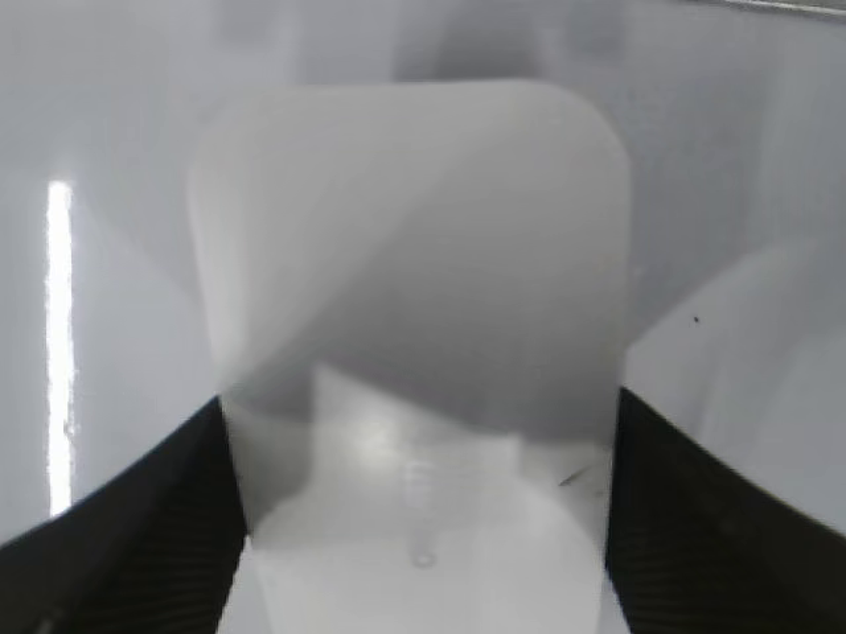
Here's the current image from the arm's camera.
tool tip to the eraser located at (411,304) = 0.04 metres.
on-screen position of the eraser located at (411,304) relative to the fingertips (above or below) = Above.
